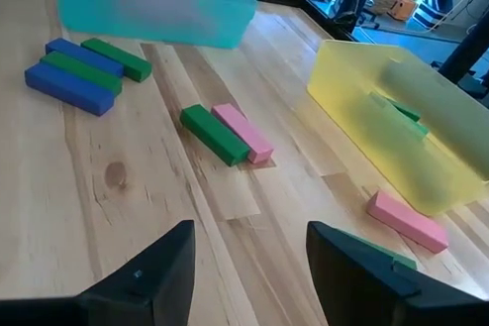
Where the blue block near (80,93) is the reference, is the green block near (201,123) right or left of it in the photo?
right

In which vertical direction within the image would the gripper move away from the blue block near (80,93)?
down

